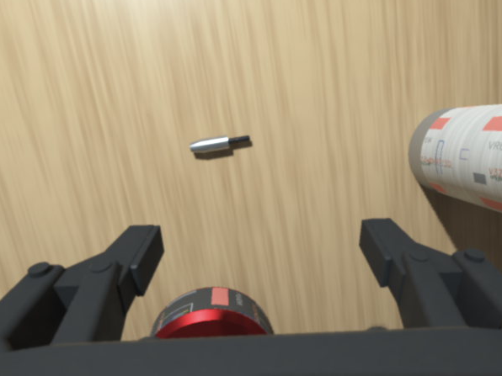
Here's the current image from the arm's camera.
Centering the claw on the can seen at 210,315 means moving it 0.032 m to the left and 0.089 m down.
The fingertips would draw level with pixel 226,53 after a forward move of 0.120 m.
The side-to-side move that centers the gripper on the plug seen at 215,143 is 0.028 m to the left.
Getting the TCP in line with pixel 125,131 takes 0.083 m to the left and 0.011 m up.
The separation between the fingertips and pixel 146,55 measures 0.144 m.
